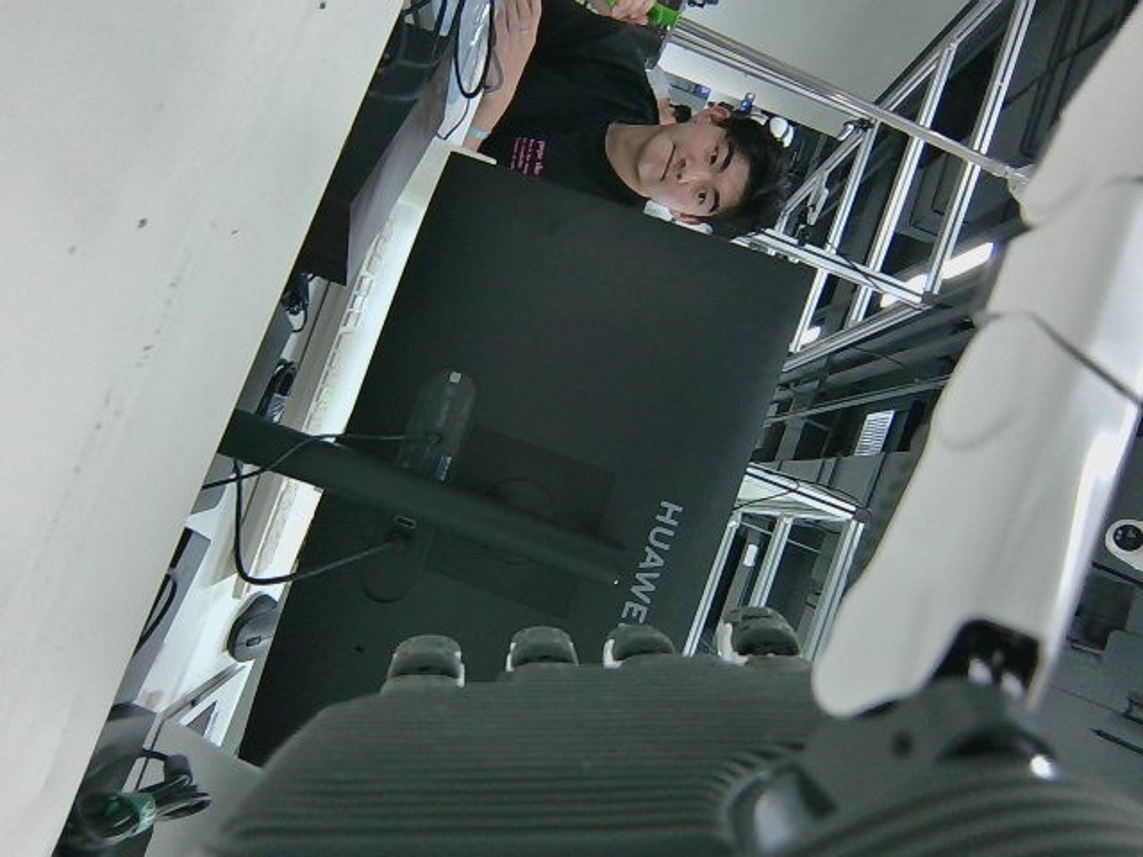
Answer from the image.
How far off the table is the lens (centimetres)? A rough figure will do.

16cm

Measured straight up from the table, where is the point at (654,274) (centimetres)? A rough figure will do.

21cm

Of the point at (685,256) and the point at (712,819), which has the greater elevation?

the point at (685,256)

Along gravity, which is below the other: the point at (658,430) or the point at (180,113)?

the point at (180,113)

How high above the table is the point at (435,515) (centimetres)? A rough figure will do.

12cm

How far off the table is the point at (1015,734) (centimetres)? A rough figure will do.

21cm

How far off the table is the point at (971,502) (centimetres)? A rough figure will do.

20cm

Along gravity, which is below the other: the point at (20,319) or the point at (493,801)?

the point at (20,319)

